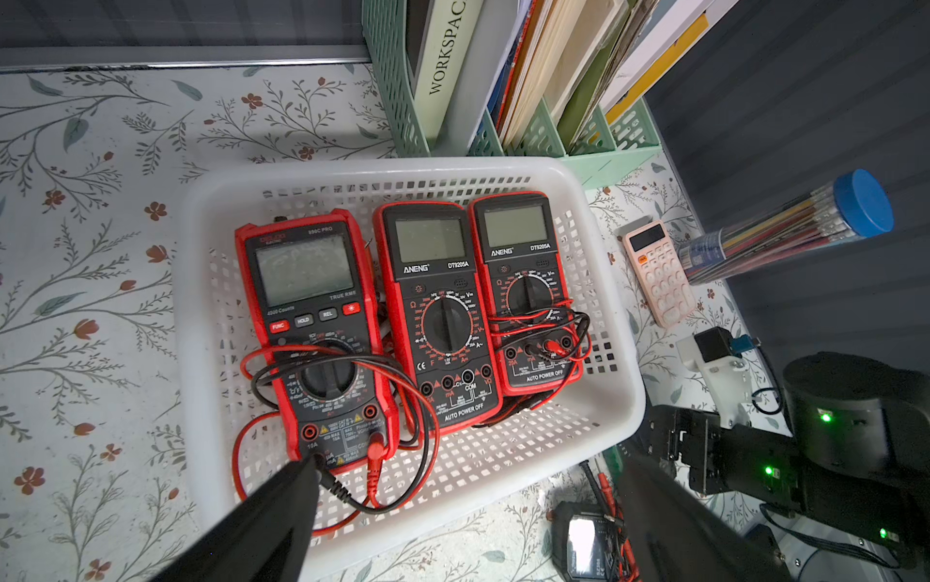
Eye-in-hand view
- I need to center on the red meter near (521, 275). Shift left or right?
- Right.
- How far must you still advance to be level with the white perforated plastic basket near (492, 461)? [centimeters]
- 11.9 centimeters.
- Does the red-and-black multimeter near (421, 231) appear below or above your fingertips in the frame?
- Above.
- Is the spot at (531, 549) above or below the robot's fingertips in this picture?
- Below.
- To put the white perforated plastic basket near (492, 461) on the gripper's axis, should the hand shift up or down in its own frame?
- Down.
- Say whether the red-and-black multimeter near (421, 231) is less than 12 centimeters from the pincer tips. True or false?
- False.
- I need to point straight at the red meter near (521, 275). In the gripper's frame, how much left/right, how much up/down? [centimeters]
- Right: 5.6 centimeters, down: 4.4 centimeters.
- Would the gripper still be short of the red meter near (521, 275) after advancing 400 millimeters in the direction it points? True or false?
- False.
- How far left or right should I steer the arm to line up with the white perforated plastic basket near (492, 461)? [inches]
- Right: 0.9 inches.
